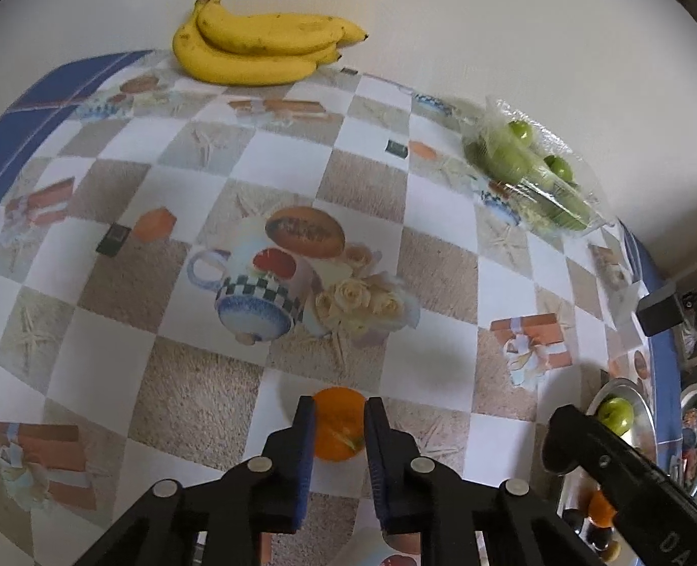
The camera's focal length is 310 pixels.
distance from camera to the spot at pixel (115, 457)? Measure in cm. 11.1 cm.
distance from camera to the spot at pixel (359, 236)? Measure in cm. 21.1 cm.
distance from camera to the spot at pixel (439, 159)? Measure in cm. 28.0 cm.
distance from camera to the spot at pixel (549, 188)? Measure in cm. 26.8 cm.
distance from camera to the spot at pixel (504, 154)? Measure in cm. 26.7 cm.
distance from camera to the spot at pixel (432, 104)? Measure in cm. 34.3 cm.
